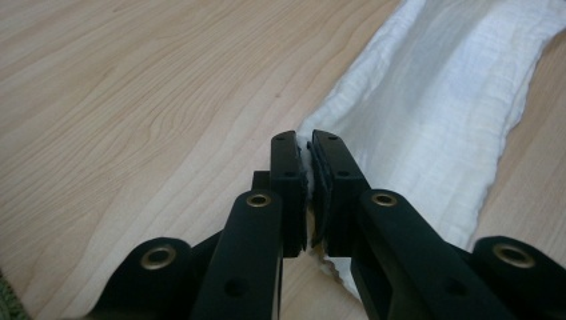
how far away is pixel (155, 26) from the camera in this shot ~25.5cm.
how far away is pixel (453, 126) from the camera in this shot ~19.4cm.
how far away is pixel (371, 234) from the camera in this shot ~6.8cm.
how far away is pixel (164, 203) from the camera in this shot ~17.8cm.
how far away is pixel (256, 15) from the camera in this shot ~25.6cm.
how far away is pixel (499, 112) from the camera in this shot ~19.4cm.
